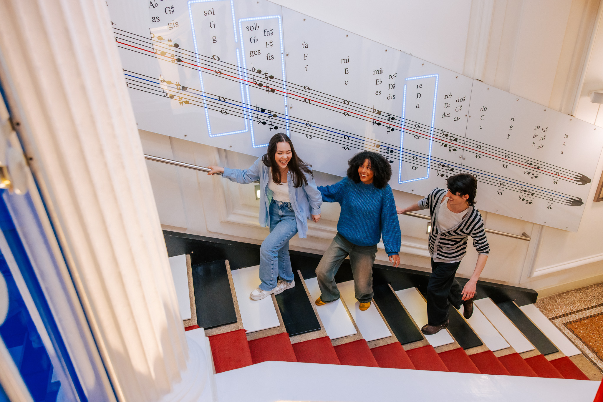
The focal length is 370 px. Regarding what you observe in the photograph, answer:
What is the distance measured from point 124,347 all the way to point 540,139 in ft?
11.3

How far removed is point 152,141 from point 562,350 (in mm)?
4110

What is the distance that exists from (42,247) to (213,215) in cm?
204

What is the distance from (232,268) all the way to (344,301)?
96 centimetres

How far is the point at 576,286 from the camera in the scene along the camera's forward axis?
4.45m

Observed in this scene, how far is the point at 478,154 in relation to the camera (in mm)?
3066

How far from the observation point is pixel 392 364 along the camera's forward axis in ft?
8.60

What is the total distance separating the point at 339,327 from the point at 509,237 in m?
2.08

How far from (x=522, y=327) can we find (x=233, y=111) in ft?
11.3

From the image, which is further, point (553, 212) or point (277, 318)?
point (553, 212)

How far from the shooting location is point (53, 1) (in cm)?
70

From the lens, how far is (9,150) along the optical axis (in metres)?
0.74

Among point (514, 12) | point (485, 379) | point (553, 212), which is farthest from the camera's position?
point (553, 212)

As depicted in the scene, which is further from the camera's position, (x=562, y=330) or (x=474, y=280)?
(x=562, y=330)

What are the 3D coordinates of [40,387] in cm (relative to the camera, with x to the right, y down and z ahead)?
(-67, 48, 96)

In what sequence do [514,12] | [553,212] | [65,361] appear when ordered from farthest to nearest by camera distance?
[553,212]
[514,12]
[65,361]

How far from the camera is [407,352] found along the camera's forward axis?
9.44ft

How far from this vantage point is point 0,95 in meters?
0.71

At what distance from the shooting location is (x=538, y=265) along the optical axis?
13.1 feet

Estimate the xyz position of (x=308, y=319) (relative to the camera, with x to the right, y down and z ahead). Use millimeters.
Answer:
(49, 850, 2656)

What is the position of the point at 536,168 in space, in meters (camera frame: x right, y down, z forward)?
(2.07, -0.28, 3.28)

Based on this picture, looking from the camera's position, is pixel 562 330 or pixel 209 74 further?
pixel 562 330

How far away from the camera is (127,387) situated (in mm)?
1070
